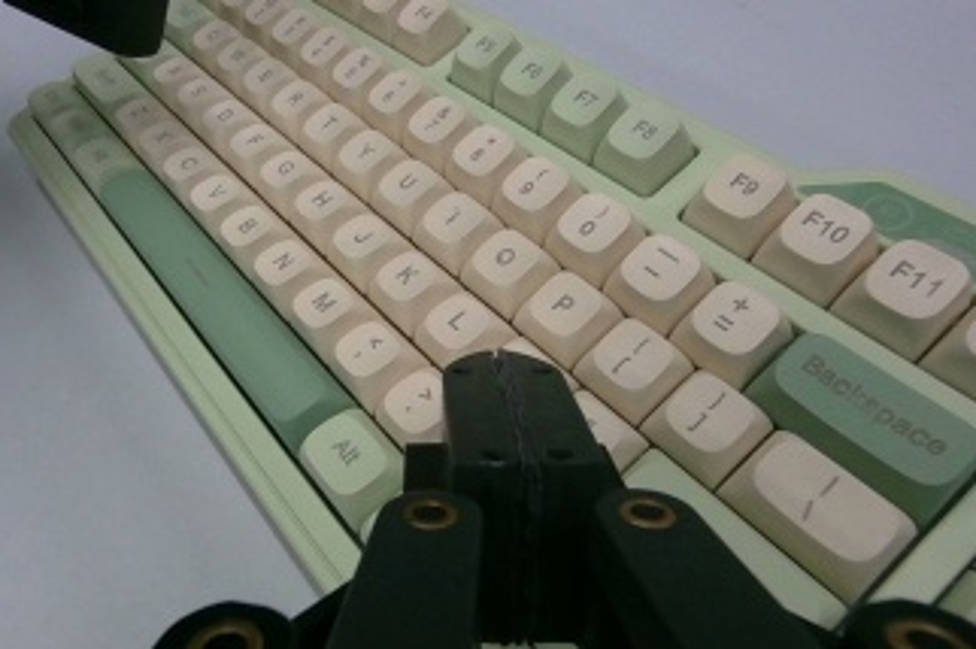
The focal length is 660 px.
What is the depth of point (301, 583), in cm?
15.3
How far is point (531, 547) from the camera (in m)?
0.07
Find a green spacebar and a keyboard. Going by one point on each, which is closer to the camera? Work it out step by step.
Green spacebar: at (277, 371), depth ~ 15.3 cm
Keyboard: at (371, 192), depth ~ 17.9 cm
Comparison: 15.3 < 17.9
Closer to the camera: green spacebar
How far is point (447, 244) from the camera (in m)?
0.16
